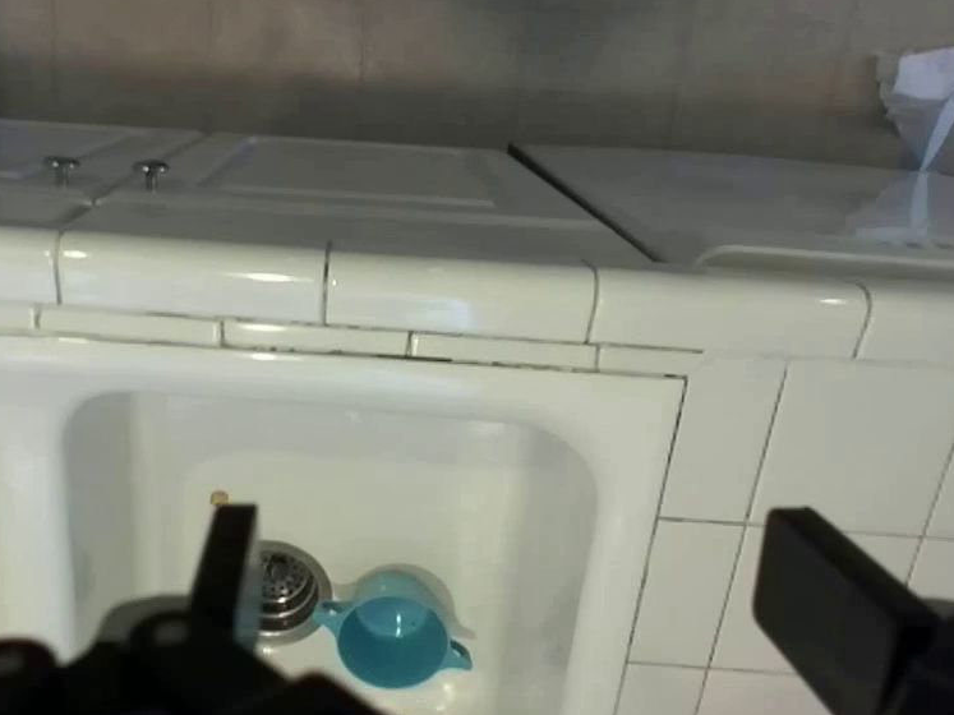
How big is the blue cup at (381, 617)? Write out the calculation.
True span ≈ 10.4 cm
Edges: (358, 580), (421, 682)
Span in pixels = sqrt((421 - 358)^2 + (682 - 580)^2) = 120 px
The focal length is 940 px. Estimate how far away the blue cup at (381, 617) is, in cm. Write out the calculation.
Distance = focal length * true span / span in pixels = 940 * 10.4 / 120 = 81.5 cm
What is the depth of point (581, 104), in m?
1.142
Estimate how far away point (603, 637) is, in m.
0.635
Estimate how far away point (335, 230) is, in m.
0.610
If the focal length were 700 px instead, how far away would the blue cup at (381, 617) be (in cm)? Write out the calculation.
Distance = focal length * true span / span in pixels = 700 * 10.4 / 120 = 60.7 cm
